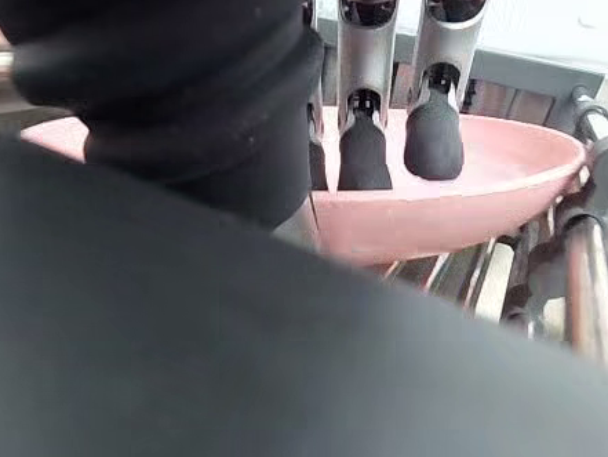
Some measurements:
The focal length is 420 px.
What distance is there between the surface at x=79, y=232 and the surface at x=394, y=336? Report lengths in centimetres. -> 5.8 cm
checking depth order, the surface at x=425, y=47 or the surface at x=295, y=112 nearer the camera? -> the surface at x=295, y=112
I need the actual distance from the surface at x=521, y=372 to the surface at x=102, y=380, not the on-screen one. Report lengths in centimetres. -> 6.0 cm
